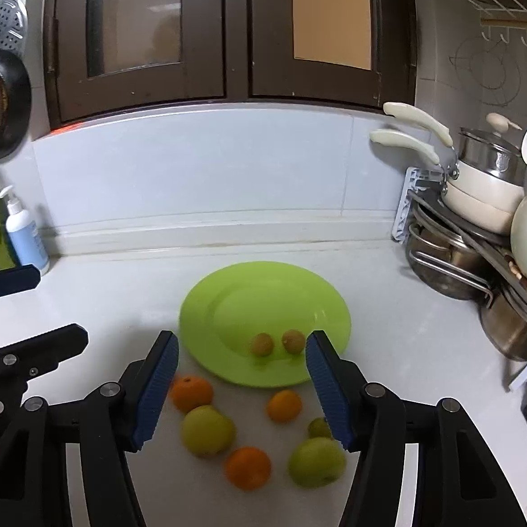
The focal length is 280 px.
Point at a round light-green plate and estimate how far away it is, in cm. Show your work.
Position in the image: (243, 300)
Edge pixels: (179, 324), (350, 324)
Size in the image = 350 - 179 = 171 px
True size ≈ 21.7 cm
Distance from the camera = focal length · true size / size in the image = 280 · 21.7 / 171 = 35.5 cm
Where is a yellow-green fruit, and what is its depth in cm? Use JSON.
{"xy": [206, 431], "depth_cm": 20.1}
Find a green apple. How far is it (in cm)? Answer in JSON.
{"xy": [316, 463], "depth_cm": 17.1}
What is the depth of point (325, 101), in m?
0.448
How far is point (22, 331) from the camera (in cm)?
32.8
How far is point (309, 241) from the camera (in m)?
0.530
